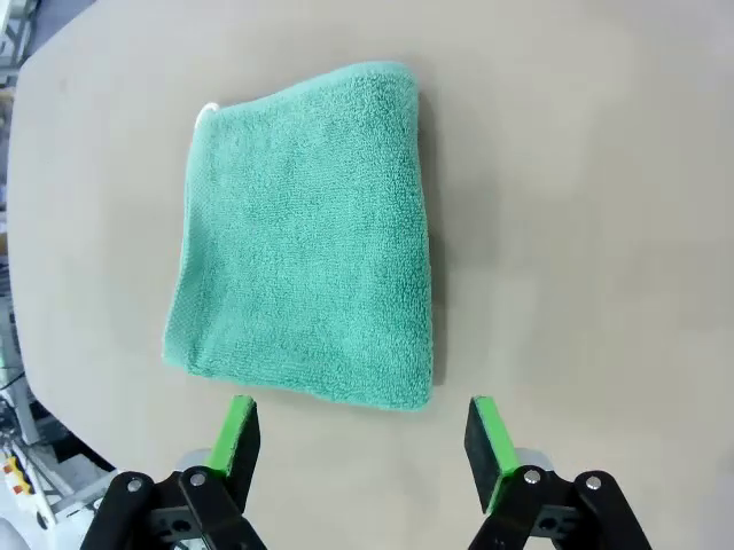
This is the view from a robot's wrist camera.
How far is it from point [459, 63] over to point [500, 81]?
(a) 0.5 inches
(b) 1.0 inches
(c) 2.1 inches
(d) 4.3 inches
b
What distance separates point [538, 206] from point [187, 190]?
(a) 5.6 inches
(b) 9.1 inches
b
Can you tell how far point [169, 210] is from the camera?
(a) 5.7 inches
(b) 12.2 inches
b
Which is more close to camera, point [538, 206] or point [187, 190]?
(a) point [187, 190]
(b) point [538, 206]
b
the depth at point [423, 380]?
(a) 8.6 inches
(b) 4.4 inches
a
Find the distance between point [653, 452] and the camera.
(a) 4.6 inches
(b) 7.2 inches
b
